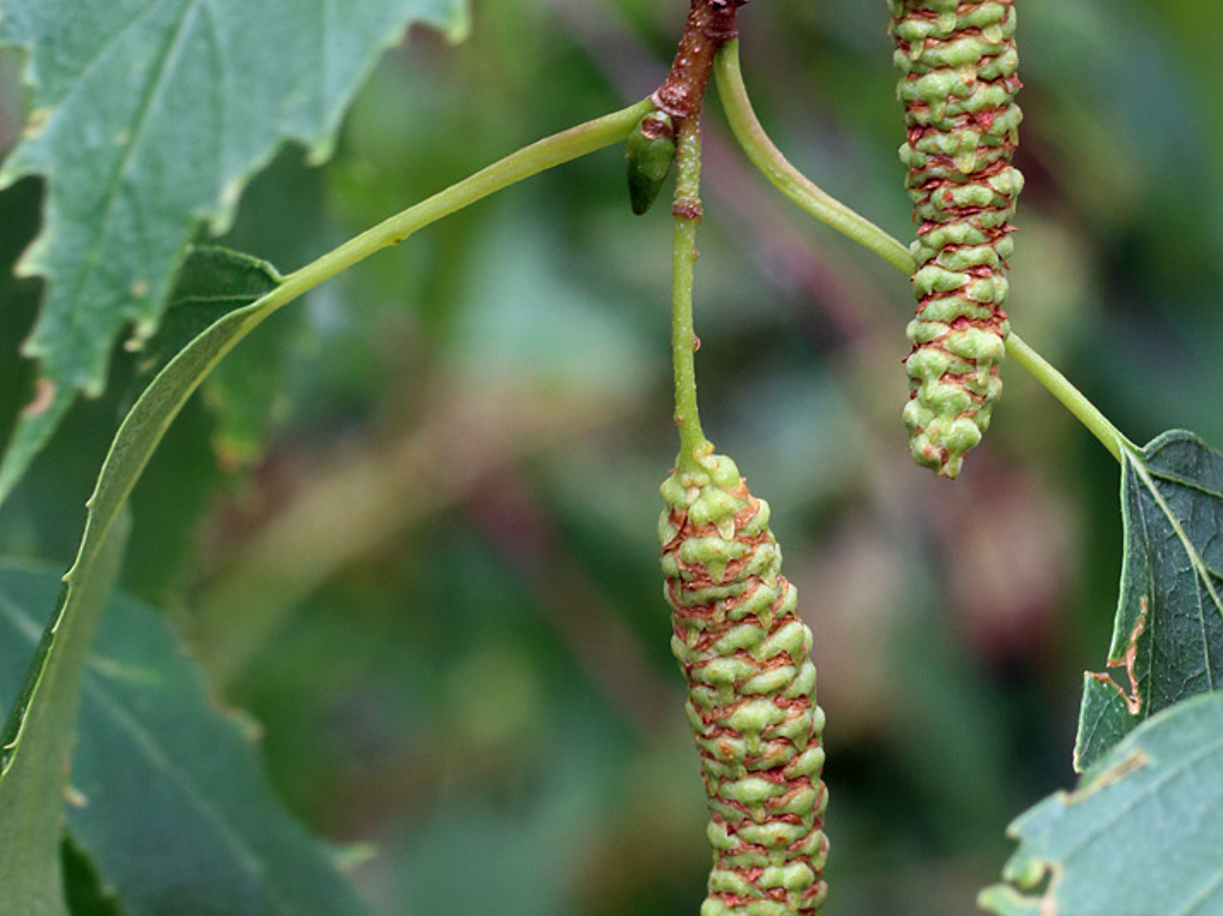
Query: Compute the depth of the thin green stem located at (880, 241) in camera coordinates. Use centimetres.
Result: ~11.2cm
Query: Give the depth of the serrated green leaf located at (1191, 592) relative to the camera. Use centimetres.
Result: ~11.8cm
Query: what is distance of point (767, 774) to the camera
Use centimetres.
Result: ~11.3cm
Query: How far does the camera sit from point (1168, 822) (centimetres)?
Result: ~10.3cm
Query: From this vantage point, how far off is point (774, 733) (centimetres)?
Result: ~11.3cm
